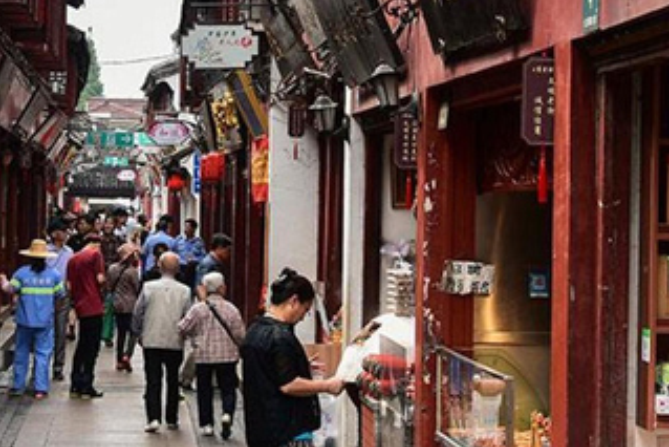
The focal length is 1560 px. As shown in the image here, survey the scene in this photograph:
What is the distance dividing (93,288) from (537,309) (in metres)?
10.0

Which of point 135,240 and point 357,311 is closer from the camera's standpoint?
point 357,311

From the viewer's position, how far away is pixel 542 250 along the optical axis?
9.96 metres

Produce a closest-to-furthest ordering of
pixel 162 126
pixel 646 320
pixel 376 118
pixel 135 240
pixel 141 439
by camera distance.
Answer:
pixel 646 320
pixel 376 118
pixel 141 439
pixel 135 240
pixel 162 126

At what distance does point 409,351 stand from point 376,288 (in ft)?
6.72

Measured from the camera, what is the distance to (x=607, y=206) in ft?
22.4

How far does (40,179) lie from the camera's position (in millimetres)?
42563

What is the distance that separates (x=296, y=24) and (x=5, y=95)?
9.32 meters

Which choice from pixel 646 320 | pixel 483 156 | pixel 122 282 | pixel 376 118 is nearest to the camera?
pixel 646 320

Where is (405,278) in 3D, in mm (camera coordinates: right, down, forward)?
(469, 360, 10616)

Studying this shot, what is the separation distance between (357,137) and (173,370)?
538 centimetres

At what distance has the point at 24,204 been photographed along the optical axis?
3717 centimetres

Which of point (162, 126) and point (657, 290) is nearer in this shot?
point (657, 290)

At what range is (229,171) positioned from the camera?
28.4 m

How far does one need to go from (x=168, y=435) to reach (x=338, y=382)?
712cm

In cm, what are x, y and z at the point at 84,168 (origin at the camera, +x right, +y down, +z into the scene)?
(-1049, -227, 6529)

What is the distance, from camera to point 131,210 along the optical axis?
6582 cm

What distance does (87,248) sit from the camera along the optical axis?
19497mm

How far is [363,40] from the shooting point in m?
11.1

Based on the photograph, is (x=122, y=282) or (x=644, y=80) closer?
(x=644, y=80)

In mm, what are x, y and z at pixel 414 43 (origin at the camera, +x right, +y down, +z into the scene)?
(511, -1160, 10116)

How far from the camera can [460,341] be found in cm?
942

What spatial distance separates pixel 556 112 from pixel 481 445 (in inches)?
93.1
